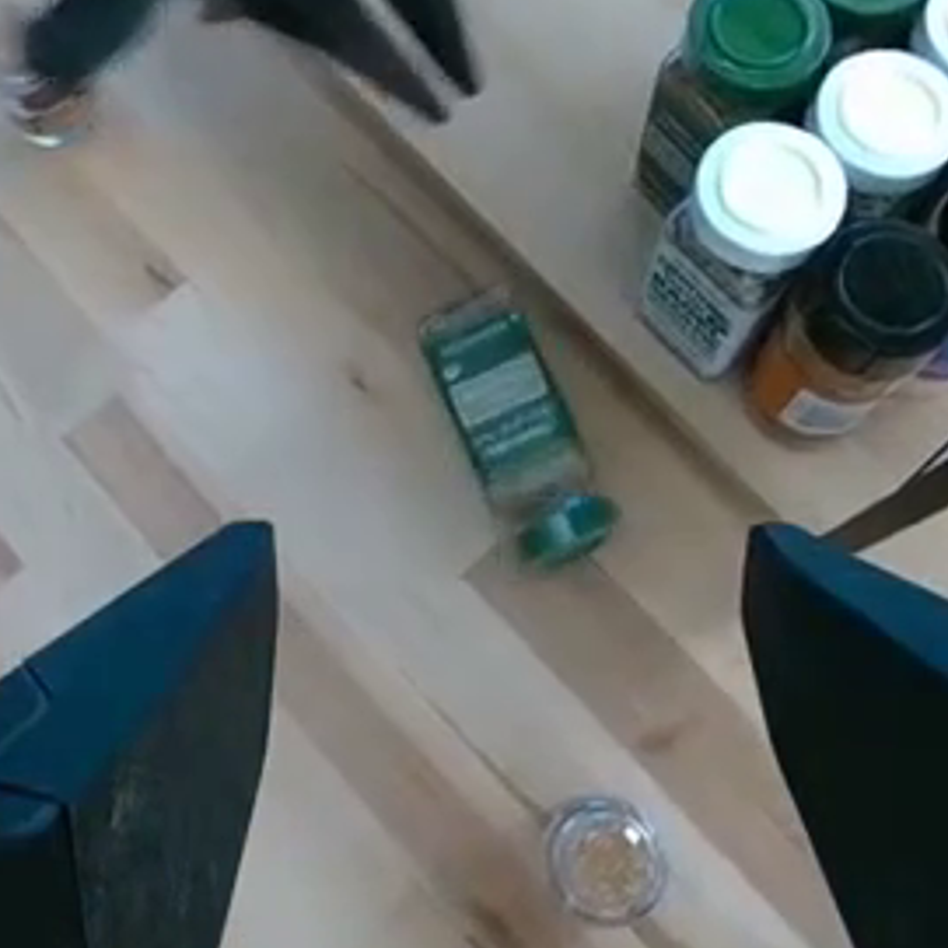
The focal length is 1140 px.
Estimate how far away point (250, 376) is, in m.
0.493
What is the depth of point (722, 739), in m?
0.432
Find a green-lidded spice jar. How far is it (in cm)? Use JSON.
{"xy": [743, 71], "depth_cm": 35.4}
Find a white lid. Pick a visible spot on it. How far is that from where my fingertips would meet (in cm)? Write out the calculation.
Where the fingertips would meet: at (520, 569), depth ≈ 10.9 cm
White lid: at (774, 183), depth ≈ 33.9 cm
Ahead = object depth − fingertip depth = 33.9 − 10.9 = 23.0 cm
Right of the fingertips ≈ 9.9 cm
Down from the fingertips ≈ -7.6 cm
Straight-line distance = √(ahead² + right² + down²) = √(23.0² + 9.9² + (-7.6)²) = 26.2 cm
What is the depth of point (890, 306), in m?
0.328
